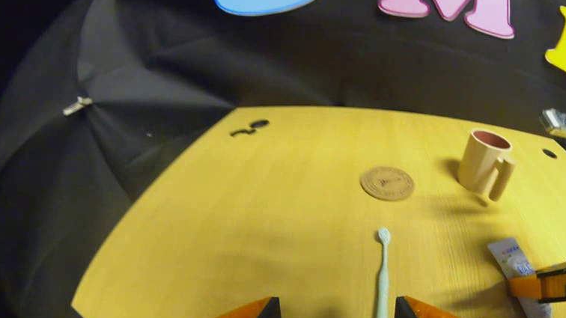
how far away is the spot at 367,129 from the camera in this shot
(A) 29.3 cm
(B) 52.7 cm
B
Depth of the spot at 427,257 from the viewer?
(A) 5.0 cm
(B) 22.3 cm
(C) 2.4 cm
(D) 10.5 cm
B
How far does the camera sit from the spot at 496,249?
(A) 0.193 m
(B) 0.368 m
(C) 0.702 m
A
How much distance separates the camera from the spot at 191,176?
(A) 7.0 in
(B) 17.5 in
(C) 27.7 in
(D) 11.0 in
B
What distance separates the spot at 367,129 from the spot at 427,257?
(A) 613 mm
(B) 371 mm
B
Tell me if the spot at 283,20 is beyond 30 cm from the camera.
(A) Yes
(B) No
A
